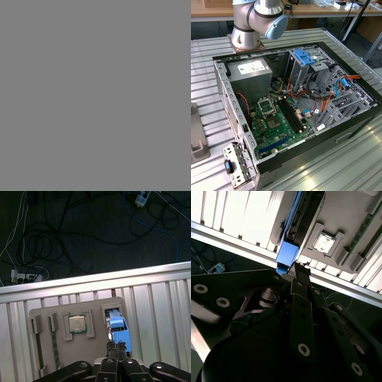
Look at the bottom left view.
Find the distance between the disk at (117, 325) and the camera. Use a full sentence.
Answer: The depth of the disk at (117, 325) is 0.192 m.
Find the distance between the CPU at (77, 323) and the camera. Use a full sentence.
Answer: The depth of the CPU at (77, 323) is 0.334 m.
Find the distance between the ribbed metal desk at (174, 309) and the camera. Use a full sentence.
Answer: The depth of the ribbed metal desk at (174, 309) is 0.349 m.
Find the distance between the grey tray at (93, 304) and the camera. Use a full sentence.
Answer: The depth of the grey tray at (93, 304) is 0.346 m.
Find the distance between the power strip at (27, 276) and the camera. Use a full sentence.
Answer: The depth of the power strip at (27, 276) is 1.178 m.
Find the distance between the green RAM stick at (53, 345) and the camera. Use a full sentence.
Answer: The depth of the green RAM stick at (53, 345) is 0.326 m.
